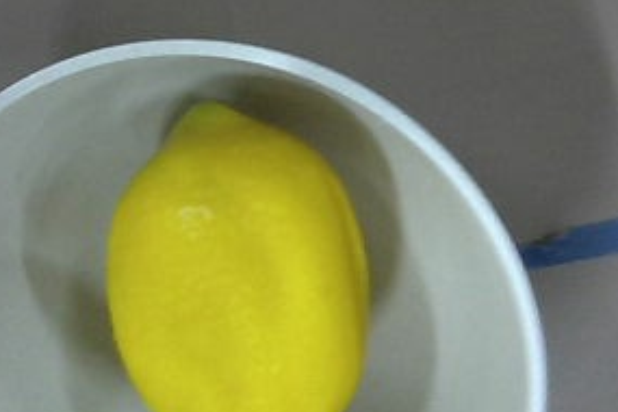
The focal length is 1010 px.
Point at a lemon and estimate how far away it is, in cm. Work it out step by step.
Location: (237, 243)
Opposite edges: (110, 224), (362, 350)
Apparent span = √((362 - 110)² + (350 - 224)²) = 282 px
Real span ≈ 6.8 cm
Depth = focal length · real span / apparent span = 1010 · 6.8 / 282 = 24.4 cm
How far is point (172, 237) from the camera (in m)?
0.238
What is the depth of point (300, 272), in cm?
23.5
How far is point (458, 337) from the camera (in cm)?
25.8
